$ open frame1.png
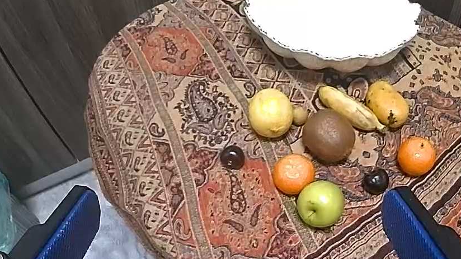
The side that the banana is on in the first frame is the right.
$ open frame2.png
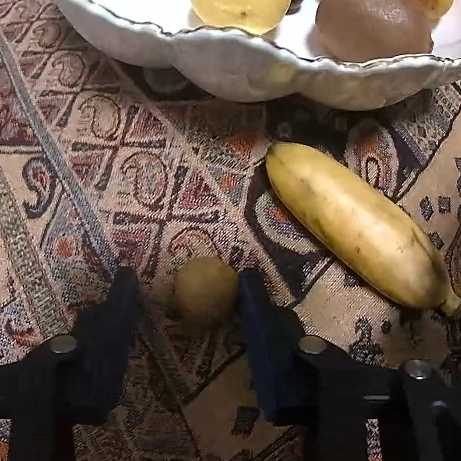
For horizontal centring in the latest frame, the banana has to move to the left.
